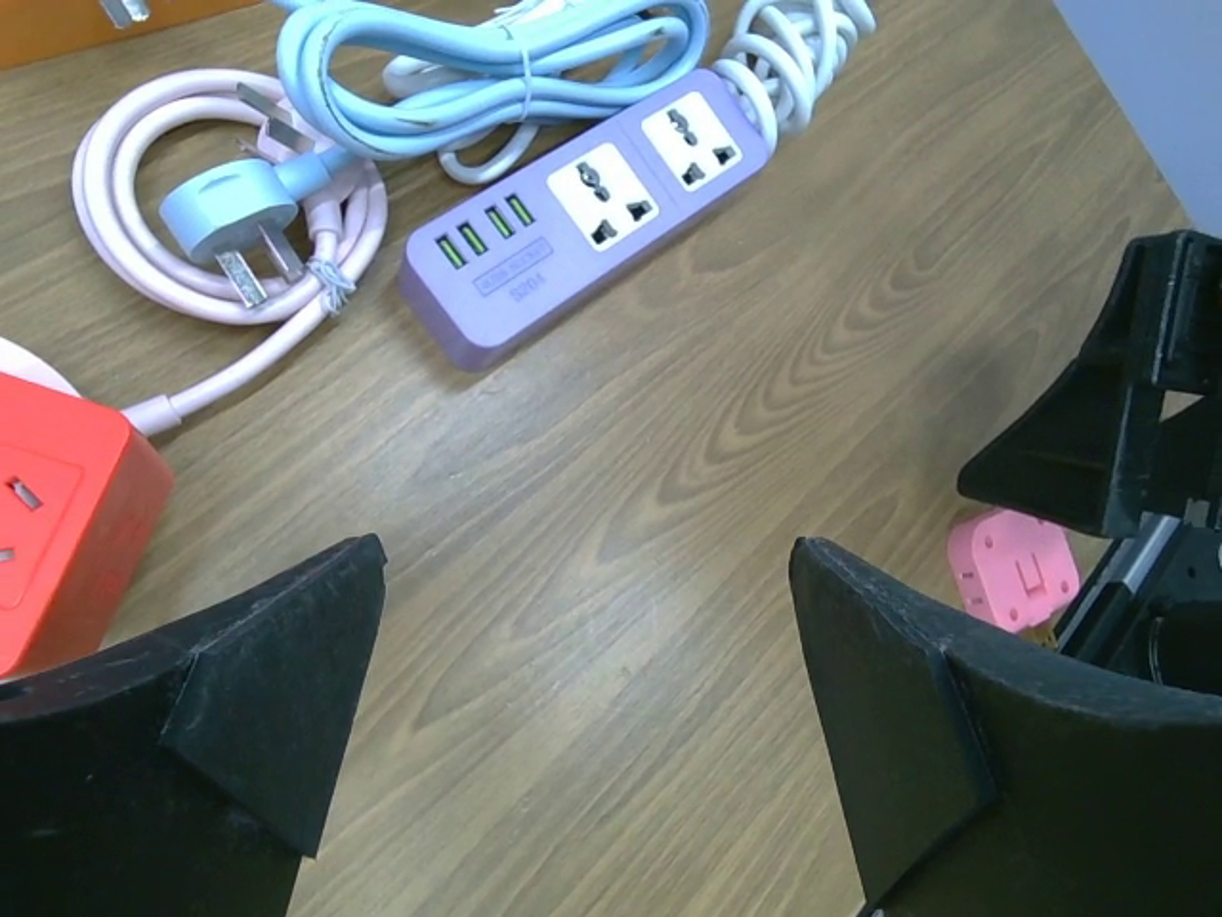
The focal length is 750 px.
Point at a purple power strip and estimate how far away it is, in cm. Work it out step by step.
Location: (520, 253)
Edges: (542, 157), (619, 271)
Size in the image = sqrt((619 - 542)^2 + (271 - 157)^2) = 138 px
Physical size ≈ 5.0 cm
Depth = focal length * physical size / size in the image = 750 * 5.0 / 138 = 27.2 cm
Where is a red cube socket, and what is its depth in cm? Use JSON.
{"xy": [86, 486], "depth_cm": 15.6}
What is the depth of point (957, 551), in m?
0.358
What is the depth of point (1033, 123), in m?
0.455
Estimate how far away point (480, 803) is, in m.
0.258
